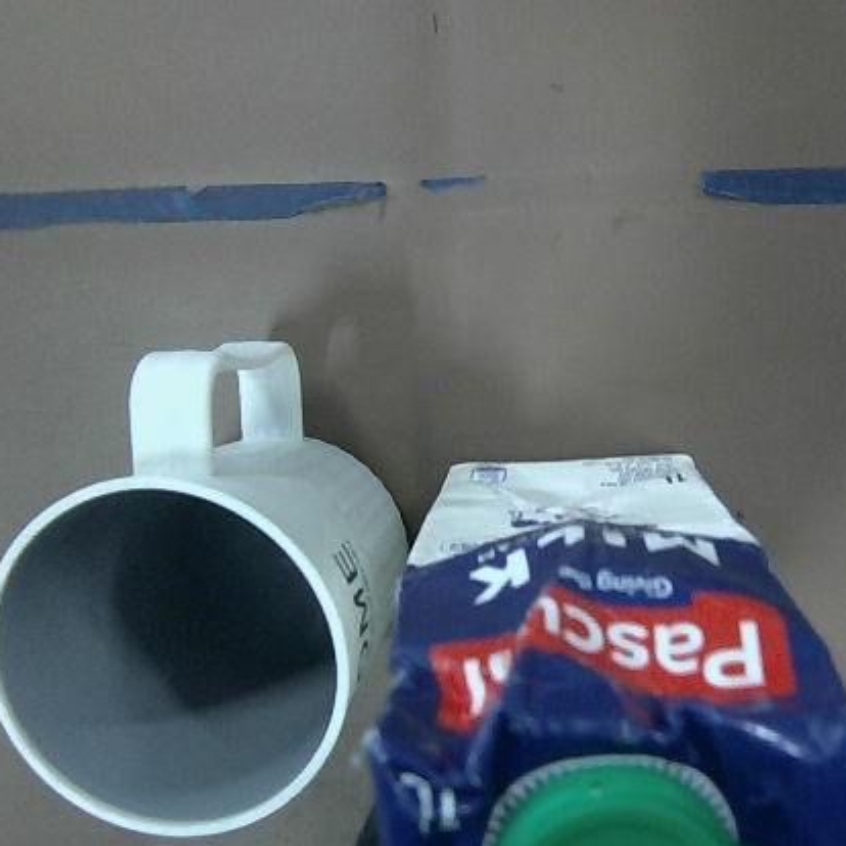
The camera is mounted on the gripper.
Check whether the cup lies right of the TCP. (yes/no)
=> No.
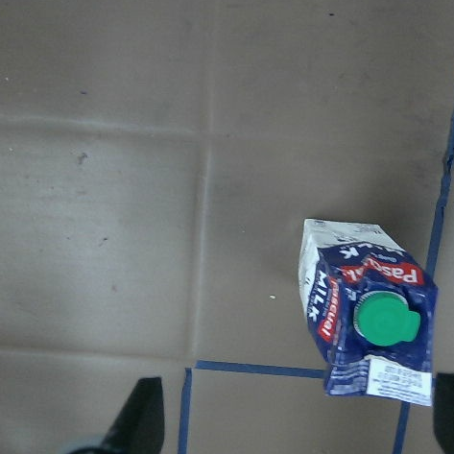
Check whether the green cap lies right of the TCP. (yes/no)
=> Yes.
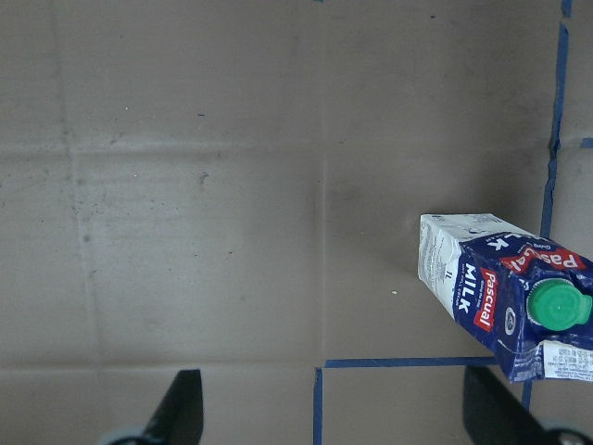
Check whether the green cap lies right of the TCP. (yes/no)
=> Yes.
